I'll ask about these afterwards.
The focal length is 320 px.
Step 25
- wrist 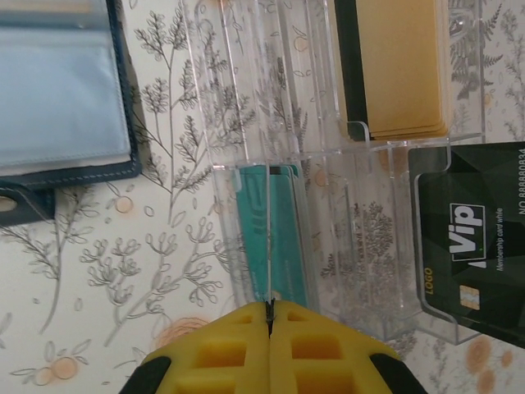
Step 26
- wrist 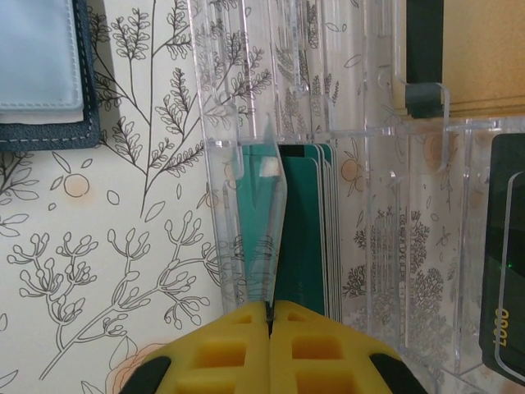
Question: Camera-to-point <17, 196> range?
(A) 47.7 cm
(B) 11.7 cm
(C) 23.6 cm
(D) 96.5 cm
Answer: B

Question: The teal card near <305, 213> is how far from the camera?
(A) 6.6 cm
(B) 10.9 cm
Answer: B

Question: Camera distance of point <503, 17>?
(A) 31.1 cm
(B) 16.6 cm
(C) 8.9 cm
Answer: C

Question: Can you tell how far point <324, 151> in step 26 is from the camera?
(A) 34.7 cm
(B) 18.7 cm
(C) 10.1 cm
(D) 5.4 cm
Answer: C

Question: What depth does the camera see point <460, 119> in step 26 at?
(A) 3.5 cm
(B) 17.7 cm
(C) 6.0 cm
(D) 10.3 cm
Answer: D

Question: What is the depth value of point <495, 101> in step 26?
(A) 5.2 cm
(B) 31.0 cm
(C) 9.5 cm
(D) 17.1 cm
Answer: C

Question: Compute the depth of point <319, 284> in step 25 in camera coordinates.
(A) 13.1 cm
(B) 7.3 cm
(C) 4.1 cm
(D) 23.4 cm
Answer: D

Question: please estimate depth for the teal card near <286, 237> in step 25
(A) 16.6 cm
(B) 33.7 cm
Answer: A

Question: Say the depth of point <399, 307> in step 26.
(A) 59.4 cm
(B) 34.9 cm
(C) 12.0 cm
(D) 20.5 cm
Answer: D

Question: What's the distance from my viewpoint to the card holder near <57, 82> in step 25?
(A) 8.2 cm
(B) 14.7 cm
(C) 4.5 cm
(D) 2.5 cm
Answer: B

